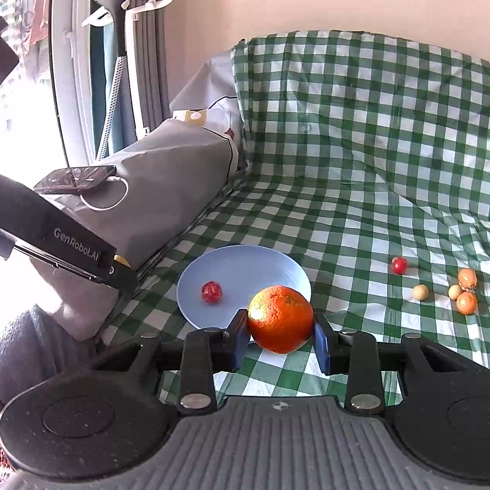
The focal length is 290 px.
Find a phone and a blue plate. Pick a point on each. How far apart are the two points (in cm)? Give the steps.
Phone: at (67, 180), depth ≈ 36.5 cm
Blue plate: at (243, 269), depth ≈ 47.1 cm
Gap across the image ≈ 31.9 cm
Depth gap = 47.1 − 36.5 = 10.6 cm
Total distance = √(gap across the image² + depth gap²) = √(31.9² + 10.6²) = 33.6 cm
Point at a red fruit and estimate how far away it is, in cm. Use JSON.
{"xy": [211, 290], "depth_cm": 40.1}
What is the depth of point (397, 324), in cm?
39.9
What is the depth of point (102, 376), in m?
0.059
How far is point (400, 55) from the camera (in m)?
0.554
